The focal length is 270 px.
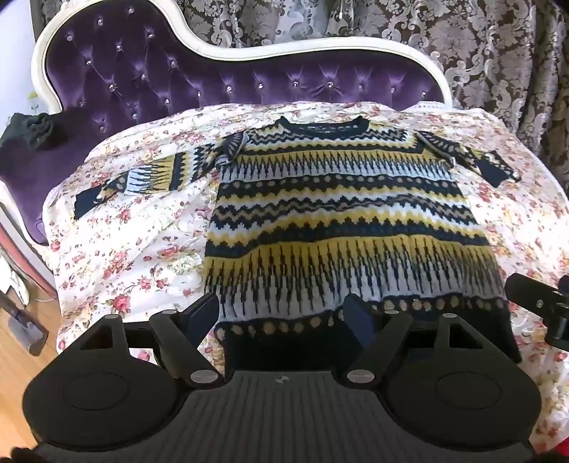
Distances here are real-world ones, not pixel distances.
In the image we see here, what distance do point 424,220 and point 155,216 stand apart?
0.37 meters

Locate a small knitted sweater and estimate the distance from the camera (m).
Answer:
[337, 220], 0.290 m

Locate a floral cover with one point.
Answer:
[142, 249]

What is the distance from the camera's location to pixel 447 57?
1.724 feet

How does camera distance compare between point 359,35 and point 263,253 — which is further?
point 359,35

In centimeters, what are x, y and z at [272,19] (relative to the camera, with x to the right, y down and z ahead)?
(-2.2, -58.6, 53.1)

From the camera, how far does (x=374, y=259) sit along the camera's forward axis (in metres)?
0.26

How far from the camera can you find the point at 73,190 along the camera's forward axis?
42.5cm

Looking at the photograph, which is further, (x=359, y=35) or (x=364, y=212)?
(x=359, y=35)

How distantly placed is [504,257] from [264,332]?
13.29 inches

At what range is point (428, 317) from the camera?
0.695 feet

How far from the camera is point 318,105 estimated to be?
60.9cm

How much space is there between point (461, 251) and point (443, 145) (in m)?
0.24

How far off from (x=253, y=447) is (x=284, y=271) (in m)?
0.22

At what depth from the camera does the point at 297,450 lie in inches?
1.50

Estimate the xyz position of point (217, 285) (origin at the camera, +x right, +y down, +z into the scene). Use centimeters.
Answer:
(-6.1, 4.6, 24.8)

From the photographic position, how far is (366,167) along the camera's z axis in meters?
0.39

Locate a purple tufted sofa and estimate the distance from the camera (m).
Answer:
(160, 81), 0.601 m

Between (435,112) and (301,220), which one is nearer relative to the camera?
(301,220)

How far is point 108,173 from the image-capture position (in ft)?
1.48
